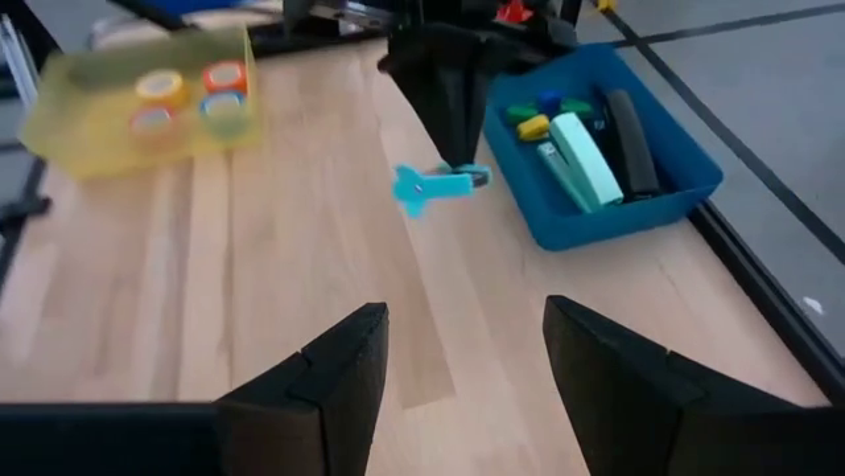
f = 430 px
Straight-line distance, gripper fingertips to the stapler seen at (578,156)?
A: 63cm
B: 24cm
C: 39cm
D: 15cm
C
